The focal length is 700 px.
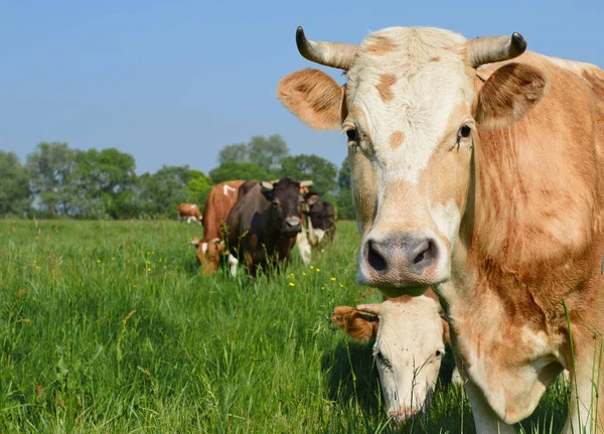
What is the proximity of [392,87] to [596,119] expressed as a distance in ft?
4.61

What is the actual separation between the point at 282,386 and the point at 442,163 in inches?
85.3

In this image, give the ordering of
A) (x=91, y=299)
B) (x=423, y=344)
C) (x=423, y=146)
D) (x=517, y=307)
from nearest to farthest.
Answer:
1. (x=423, y=146)
2. (x=517, y=307)
3. (x=423, y=344)
4. (x=91, y=299)

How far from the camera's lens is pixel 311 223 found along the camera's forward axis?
16.8m

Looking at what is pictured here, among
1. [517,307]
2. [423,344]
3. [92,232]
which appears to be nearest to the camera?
[517,307]

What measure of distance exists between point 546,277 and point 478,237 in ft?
1.27

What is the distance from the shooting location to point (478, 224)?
3.55 metres

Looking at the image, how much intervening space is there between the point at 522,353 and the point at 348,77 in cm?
163

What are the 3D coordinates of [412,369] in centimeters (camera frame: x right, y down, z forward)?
(75, 104, 478)

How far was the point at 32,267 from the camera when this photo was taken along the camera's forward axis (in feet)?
23.0

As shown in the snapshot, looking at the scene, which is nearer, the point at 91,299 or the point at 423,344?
the point at 423,344

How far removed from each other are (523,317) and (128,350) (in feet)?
8.65

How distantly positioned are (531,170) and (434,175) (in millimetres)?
861

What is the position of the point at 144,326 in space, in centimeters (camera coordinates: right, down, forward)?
(-123, 86, 544)

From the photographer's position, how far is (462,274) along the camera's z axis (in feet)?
11.7

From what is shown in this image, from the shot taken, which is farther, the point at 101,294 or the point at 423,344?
the point at 101,294

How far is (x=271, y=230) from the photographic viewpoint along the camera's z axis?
11.3m

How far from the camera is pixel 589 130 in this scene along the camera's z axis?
3639 millimetres

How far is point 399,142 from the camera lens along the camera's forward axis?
292 cm

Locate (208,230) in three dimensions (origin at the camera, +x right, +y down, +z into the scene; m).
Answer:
(-1.79, 0.25, 13.45)

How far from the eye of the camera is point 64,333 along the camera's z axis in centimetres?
480

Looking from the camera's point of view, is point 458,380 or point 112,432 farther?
point 458,380

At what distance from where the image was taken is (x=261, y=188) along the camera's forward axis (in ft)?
40.7
